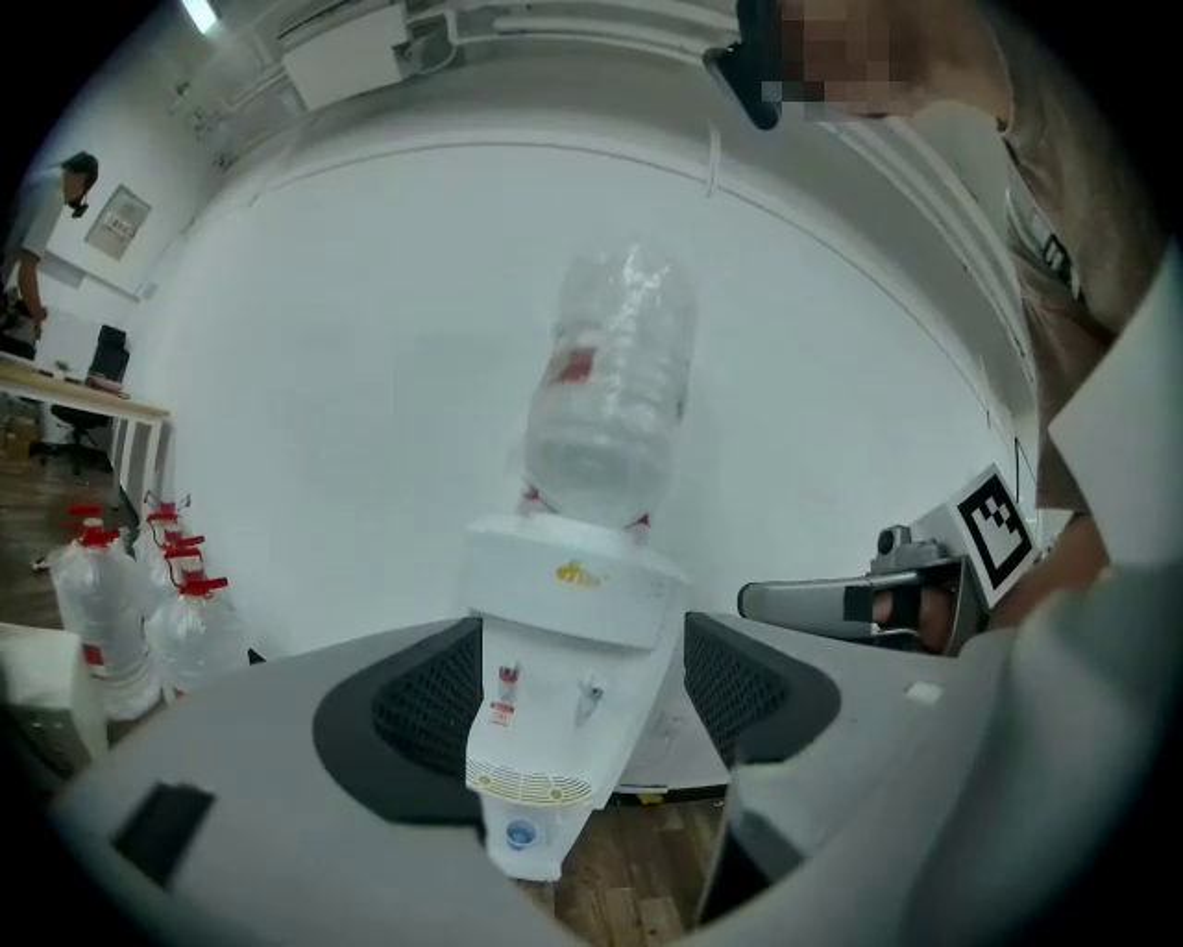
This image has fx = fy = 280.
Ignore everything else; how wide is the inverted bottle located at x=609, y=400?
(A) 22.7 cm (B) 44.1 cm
A
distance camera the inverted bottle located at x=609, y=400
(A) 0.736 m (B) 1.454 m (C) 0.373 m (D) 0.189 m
C
